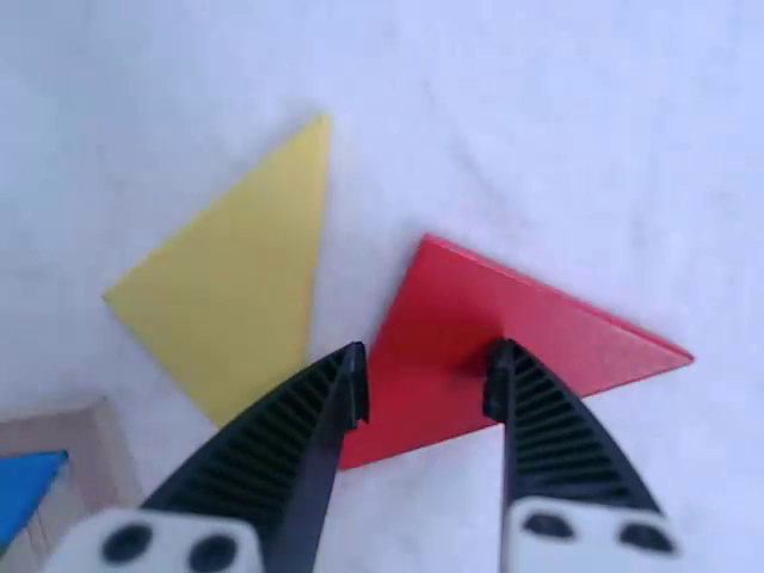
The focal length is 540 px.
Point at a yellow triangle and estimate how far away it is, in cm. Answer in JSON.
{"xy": [219, 299], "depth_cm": 13.5}
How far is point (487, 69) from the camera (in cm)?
11.9
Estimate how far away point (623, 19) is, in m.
0.115
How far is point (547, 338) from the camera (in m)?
0.131
